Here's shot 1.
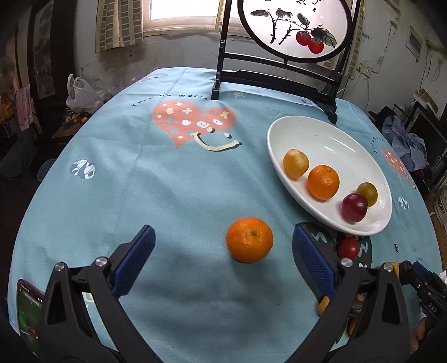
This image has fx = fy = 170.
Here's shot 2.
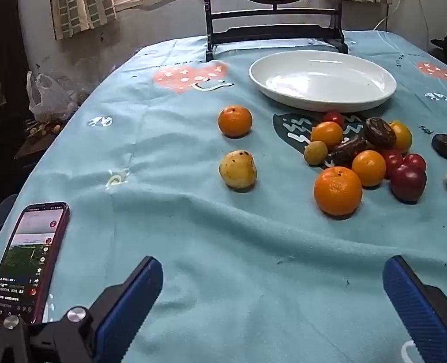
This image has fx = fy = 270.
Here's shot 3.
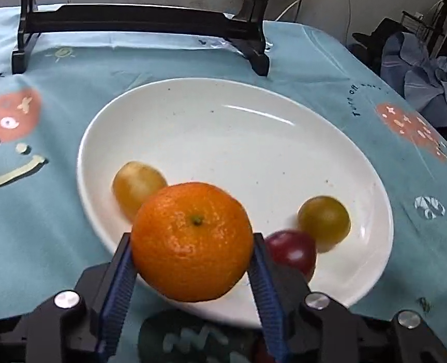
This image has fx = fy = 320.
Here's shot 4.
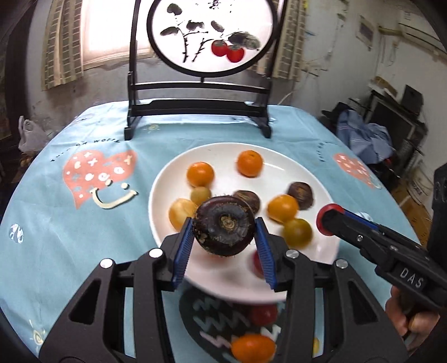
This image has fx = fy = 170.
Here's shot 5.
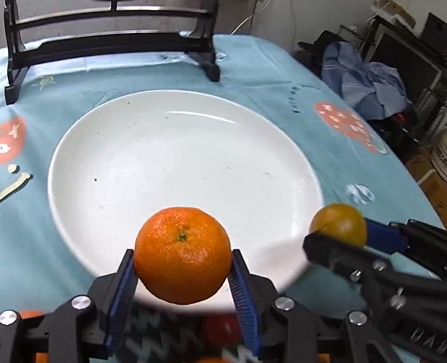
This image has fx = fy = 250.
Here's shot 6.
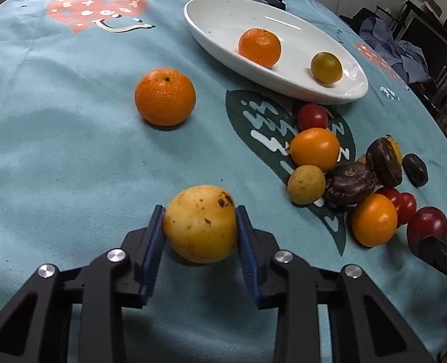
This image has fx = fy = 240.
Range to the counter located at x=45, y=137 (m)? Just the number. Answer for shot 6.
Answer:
0.130
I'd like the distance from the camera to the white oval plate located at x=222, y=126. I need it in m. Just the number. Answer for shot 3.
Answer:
0.320
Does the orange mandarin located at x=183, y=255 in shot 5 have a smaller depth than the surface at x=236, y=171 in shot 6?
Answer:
yes
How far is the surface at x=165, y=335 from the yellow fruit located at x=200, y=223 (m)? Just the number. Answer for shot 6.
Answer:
0.060
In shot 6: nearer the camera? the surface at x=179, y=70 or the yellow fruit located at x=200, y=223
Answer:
yellow fruit located at x=200, y=223
